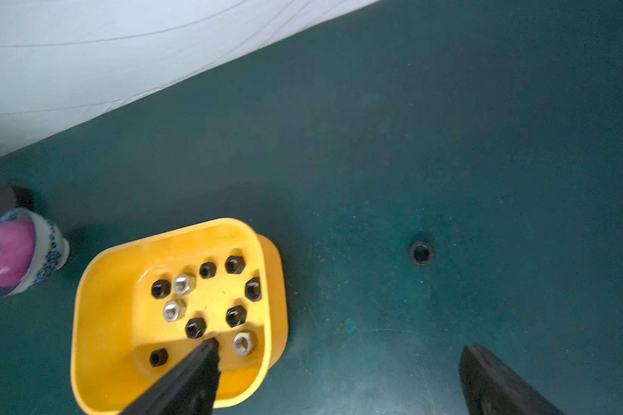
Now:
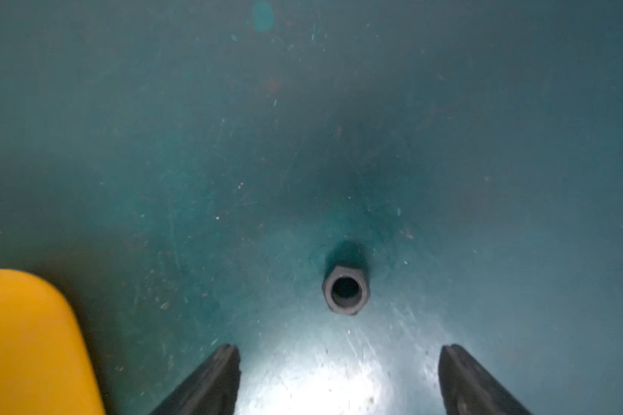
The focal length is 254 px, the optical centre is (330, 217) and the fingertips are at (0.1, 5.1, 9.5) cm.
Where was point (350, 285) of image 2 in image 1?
[424, 251]
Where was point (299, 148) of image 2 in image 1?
[397, 184]
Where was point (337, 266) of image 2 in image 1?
[417, 241]
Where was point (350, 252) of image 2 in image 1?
[423, 237]
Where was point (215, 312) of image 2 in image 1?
[348, 265]
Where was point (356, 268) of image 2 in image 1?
[427, 242]
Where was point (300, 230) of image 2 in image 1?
[396, 224]
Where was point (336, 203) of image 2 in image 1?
[416, 211]
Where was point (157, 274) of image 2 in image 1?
[321, 244]
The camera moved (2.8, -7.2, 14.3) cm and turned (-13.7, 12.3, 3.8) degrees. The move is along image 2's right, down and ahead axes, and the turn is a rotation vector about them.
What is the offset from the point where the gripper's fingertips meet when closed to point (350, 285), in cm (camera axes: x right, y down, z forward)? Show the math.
Same point in image 1: (424, 251)
Lens distortion: small
Corrected for the turn = (424, 251) rotated by (13.7, -12.3, -3.8) degrees = (365, 185)
Shift in y = 185 - 285 = -100 px
Pixels from centre = 185 - 217 = -32 px
Depth = (focal length × move down - pixels from centre × move ahead) / shift = (254 × (-7.2) - (-32) × 14.3) / (-100) = (-1828.8 - (-457.6)) / (-100) = -1371.2 / (-100) = 13.7 cm
Right of the camera ≈ 1.1 cm
Down from the camera ≈ 3.4 cm
Offset = (right, down, depth) - fingertips = (1.1, 3.4, 13.7) - (0.1, 5.1, 9.5) = (1.0, -1.7, 4.2) cm
Would closing now pinch that exact spot? no
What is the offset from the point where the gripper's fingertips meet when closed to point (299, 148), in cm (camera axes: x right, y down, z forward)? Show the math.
Same point in image 1: (397, 184)
Lens distortion: small
Corrected for the turn = (397, 184) rotated by (13.7, -12.3, -3.8) degrees = (339, 118)
Shift in x = 339 - 299 = 40 px
Pixels from centre = 339 - 330 = 9 px
Depth = (focal length × move right - pixels from centre × move ahead) / shift = (254 × 2.8 - 9 × 14.3) / 40 = (711.2 - 128.7) / 40 = 582.5 / 40 = 14.6 cm
Right of the camera ≈ -1.8 cm
Down from the camera ≈ -3.7 cm
Offset = (right, down, depth) - fingertips = (-1.8, -3.7, 14.6) - (0.1, 5.1, 9.5) = (-1.9, -8.8, 5.1) cm
Would closing now pinch that exact spot? no
